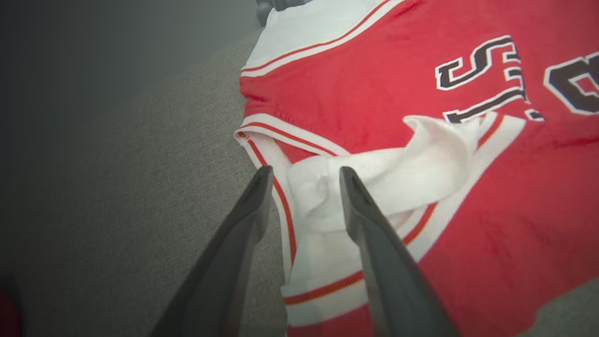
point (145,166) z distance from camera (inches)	7.5
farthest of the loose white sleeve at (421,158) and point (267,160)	point (267,160)
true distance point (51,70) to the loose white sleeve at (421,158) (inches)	25.5
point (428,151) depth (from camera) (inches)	5.1
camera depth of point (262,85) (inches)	7.5
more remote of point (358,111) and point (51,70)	point (51,70)
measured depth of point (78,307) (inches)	5.9
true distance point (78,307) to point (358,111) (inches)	9.4
